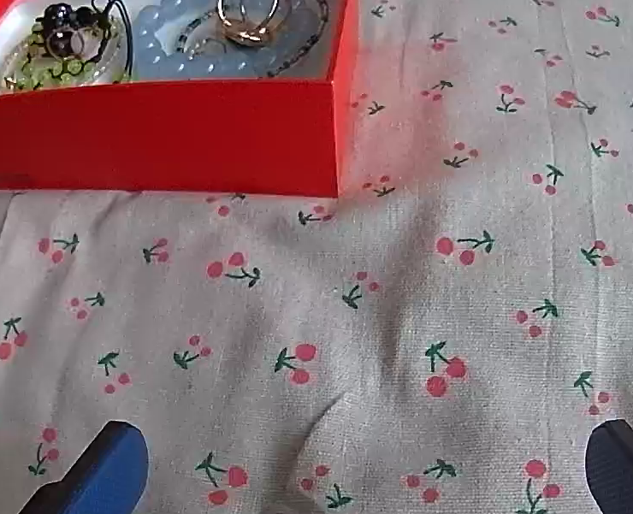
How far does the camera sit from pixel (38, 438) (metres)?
0.155 m from the camera.

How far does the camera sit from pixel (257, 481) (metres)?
0.142 m from the camera.

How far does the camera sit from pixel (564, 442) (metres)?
0.135 m from the camera.

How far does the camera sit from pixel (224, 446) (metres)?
0.150 m from the camera.

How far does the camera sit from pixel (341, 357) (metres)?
0.159 m from the camera.

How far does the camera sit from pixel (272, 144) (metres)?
0.169 m from the camera.

